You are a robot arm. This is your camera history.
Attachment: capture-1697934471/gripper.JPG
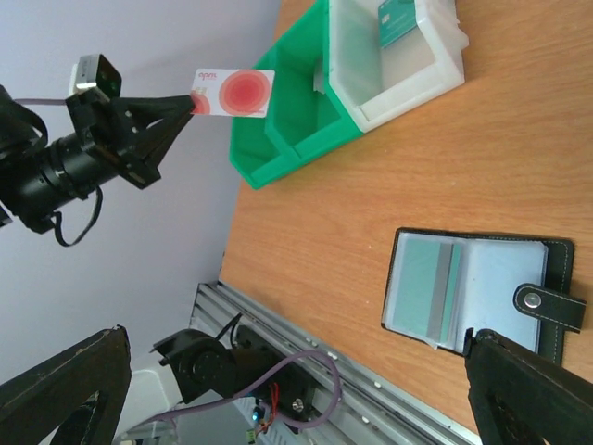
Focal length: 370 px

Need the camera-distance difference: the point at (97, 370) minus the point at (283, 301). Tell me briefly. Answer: Close to -443 mm.
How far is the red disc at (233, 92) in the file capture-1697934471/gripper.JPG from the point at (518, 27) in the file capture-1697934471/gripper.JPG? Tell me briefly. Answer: Just about 266 mm.
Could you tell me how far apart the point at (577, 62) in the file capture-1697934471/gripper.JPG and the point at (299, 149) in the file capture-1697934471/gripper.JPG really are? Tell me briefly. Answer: It's about 297 mm.
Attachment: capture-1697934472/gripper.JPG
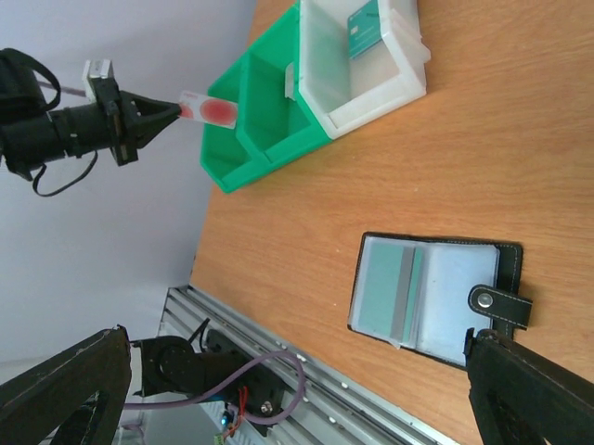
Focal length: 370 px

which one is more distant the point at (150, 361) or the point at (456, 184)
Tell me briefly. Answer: The point at (150, 361) is the more distant one.
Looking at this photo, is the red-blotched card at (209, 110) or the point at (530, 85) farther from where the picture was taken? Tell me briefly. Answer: My answer is the red-blotched card at (209, 110).
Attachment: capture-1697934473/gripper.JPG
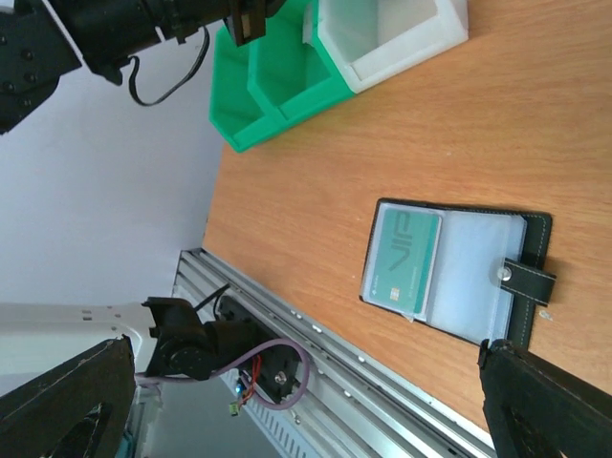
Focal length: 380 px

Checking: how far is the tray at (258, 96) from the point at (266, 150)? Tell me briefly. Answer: That's roughly 111 mm.
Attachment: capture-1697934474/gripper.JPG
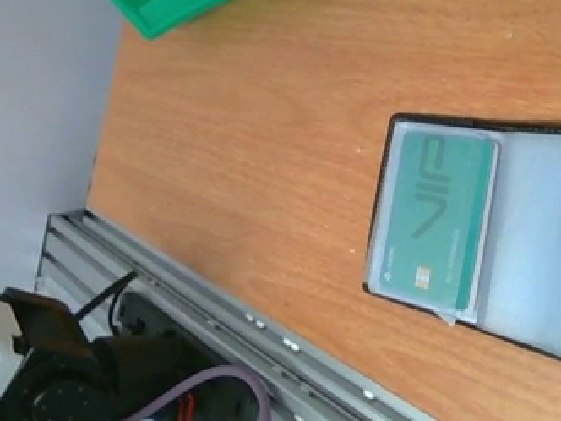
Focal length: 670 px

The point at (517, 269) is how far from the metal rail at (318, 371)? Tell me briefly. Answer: ~162 mm
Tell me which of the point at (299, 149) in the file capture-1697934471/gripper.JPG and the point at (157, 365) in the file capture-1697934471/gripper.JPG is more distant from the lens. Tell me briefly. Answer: That's the point at (299, 149) in the file capture-1697934471/gripper.JPG.
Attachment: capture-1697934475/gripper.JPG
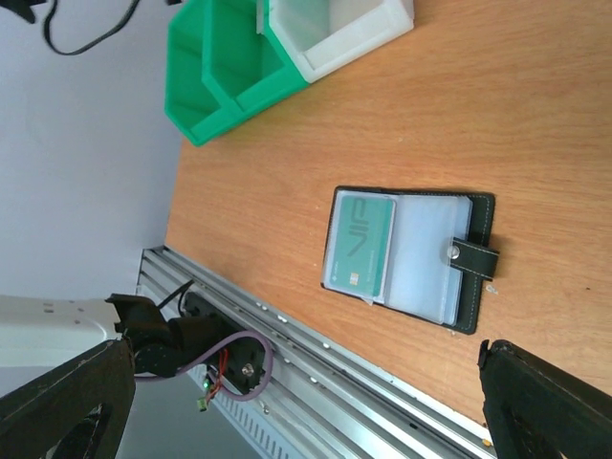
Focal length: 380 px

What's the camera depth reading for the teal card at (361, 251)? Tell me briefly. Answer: Approximately 341 mm.
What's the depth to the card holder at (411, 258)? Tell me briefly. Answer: 301 mm, roughly.
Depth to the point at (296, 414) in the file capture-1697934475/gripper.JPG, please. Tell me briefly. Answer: 396 mm from the camera.
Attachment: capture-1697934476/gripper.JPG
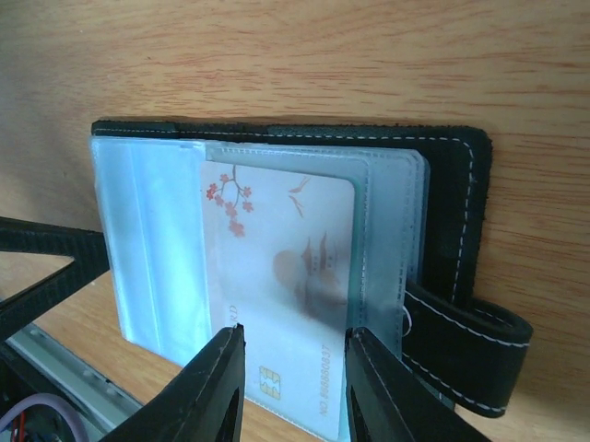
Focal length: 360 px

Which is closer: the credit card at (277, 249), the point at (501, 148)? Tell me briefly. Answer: The point at (501, 148), I think.
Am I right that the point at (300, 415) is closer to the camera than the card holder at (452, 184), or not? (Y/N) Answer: N.
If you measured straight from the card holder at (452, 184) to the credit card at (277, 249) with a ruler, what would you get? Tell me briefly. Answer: I'd say 51 mm.
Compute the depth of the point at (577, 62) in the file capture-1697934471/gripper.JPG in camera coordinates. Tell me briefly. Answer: That's 274 mm.
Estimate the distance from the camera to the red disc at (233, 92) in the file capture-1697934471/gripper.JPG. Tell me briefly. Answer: 369 mm or so.
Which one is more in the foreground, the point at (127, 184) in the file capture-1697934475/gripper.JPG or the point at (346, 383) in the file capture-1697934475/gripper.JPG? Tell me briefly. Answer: The point at (346, 383) in the file capture-1697934475/gripper.JPG is nearer.
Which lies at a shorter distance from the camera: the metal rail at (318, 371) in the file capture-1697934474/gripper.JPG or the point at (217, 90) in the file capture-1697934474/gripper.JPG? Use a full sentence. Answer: That would be the metal rail at (318, 371) in the file capture-1697934474/gripper.JPG.
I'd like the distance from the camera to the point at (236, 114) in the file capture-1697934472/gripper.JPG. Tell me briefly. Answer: Roughly 530 mm.
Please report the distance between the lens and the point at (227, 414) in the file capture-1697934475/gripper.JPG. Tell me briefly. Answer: Roughly 483 mm from the viewpoint.
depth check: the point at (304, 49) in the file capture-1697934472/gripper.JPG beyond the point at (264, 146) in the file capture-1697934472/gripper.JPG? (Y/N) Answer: N.
